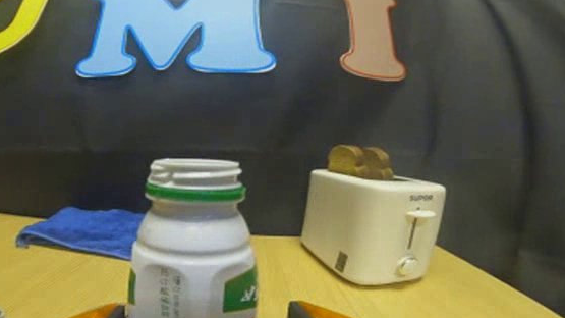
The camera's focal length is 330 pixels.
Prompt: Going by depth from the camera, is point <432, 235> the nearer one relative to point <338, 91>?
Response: yes

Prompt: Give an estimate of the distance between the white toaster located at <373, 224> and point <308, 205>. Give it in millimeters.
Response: 175 mm

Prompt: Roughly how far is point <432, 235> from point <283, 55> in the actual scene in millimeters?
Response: 413 mm

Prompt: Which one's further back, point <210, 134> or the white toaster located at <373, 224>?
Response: point <210, 134>

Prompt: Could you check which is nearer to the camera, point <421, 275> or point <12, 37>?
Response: point <421, 275>

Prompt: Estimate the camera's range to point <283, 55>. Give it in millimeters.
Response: 567 mm

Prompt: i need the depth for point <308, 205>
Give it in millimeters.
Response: 514 mm

